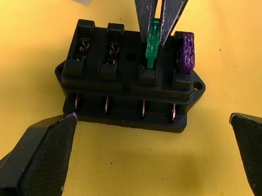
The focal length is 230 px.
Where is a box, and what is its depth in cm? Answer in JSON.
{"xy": [131, 78], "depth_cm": 10.6}
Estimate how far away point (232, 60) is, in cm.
14.8
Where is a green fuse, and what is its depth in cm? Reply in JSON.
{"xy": [151, 43], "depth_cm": 10.1}
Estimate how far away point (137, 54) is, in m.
0.112
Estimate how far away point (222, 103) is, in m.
0.134
